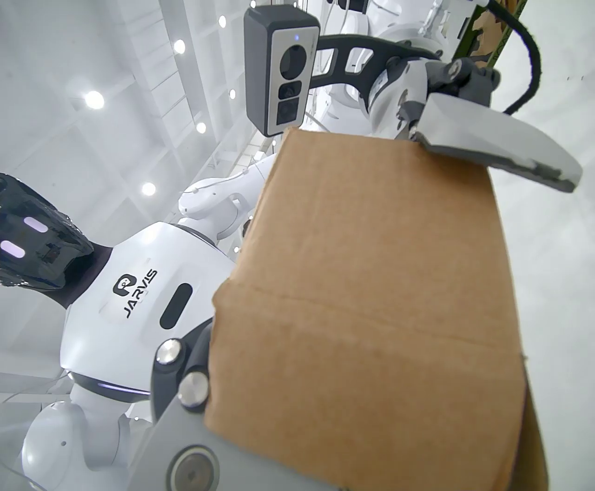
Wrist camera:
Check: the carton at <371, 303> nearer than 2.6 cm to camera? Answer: No.
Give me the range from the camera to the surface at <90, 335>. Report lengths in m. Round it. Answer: 0.29
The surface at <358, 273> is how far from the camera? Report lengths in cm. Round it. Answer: 6
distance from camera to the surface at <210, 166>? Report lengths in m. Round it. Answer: 5.03
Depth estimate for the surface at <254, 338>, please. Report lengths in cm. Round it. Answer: 6
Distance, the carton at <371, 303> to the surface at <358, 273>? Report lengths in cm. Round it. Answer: 1
